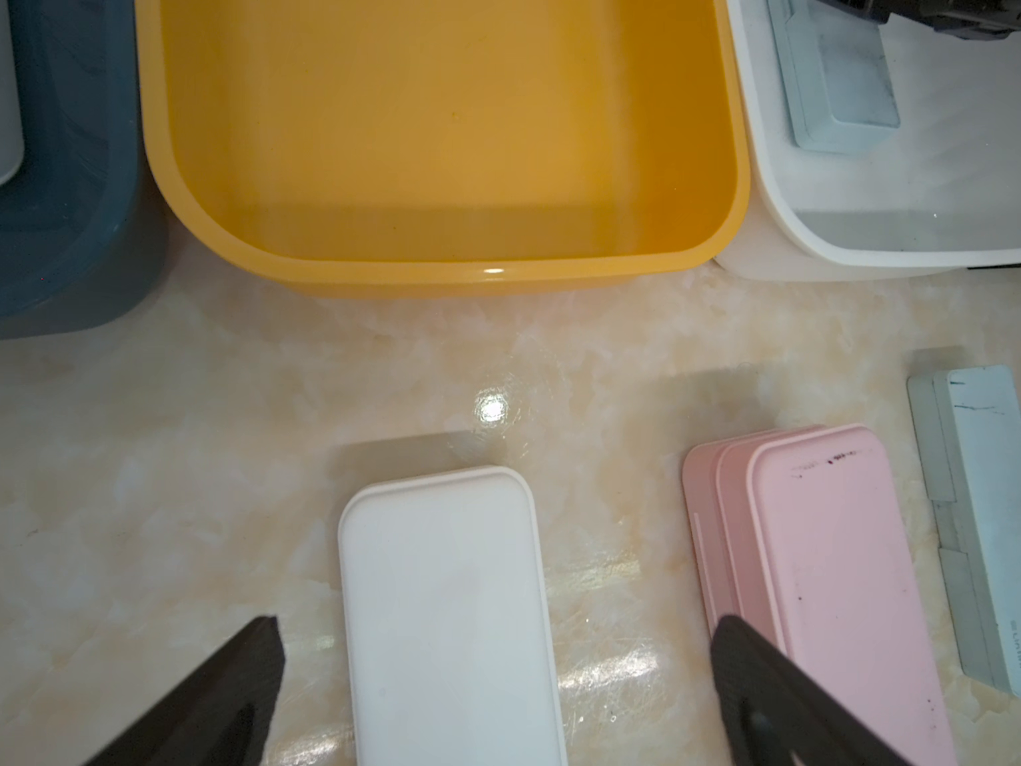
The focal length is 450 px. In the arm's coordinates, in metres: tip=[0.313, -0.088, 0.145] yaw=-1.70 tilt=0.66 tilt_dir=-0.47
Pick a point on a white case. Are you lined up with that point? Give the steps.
White case: pixel (448, 624)
Where the gripper would land if lowered vertically: (439, 549)
Error right in the picture ≈ 0.004 m
Error up in the picture ≈ -0.030 m
Picture right, in the arm's axes = (cos(yaw), sin(yaw)) = (cos(-1.70), sin(-1.70)) = (-0.129, -0.992)
Picture up, in the arm's axes = (-sin(yaw), cos(yaw)) = (0.992, -0.129)
Move = error right × picture right + error up × picture up = 0.004 × (-0.129, -0.992) + (-0.030) × (0.992, -0.129) = (-0.030, 0.000) m
Goal = tip + move = (0.313, -0.088) + (-0.030, 0.000) = (0.283, -0.088) m
Length of the move = √((-0.030)² + 0.000²) = 0.030 m
Lined up (within 0.02 m)? 0.030 ≥ 0.02, so no
